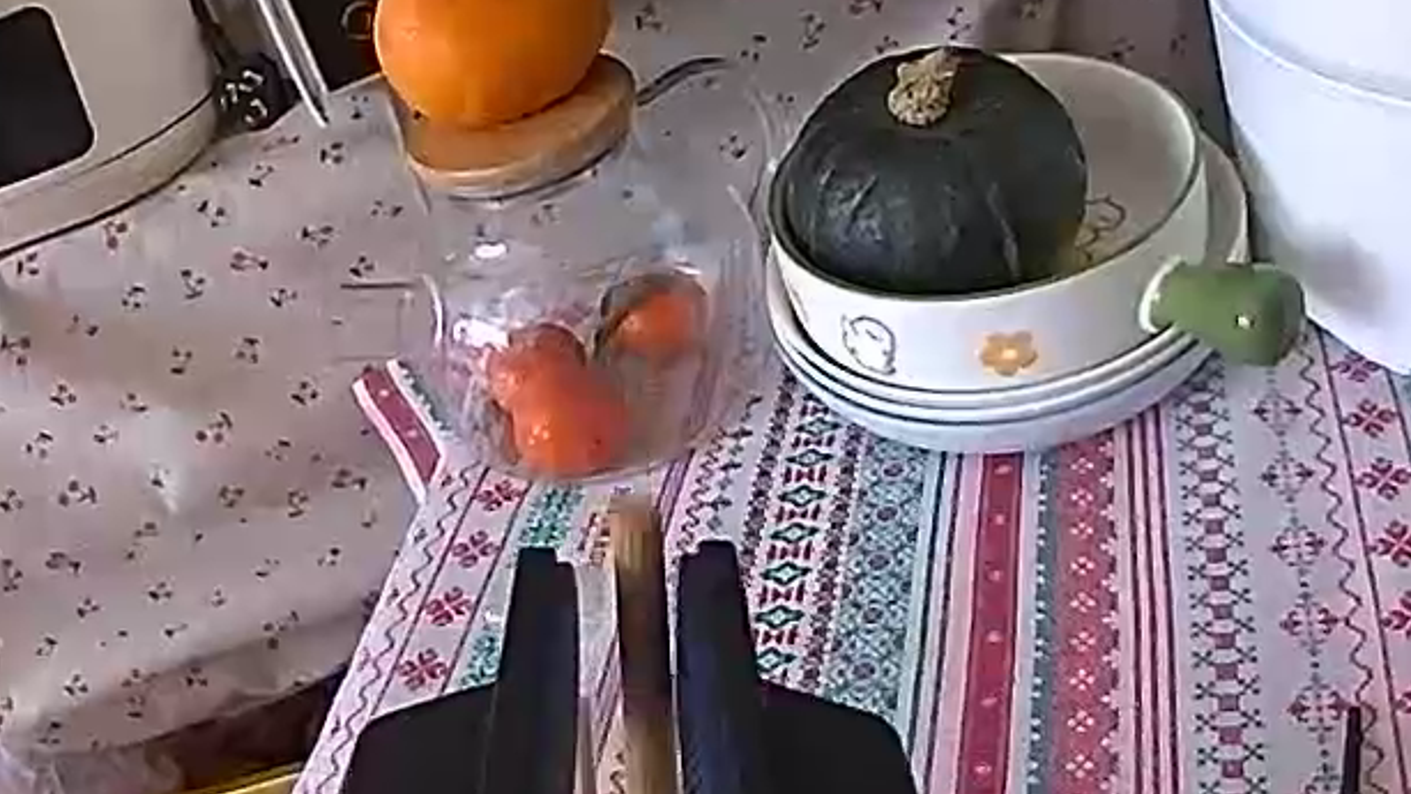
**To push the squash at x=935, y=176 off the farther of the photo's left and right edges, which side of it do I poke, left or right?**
right

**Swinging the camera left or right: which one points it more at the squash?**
right

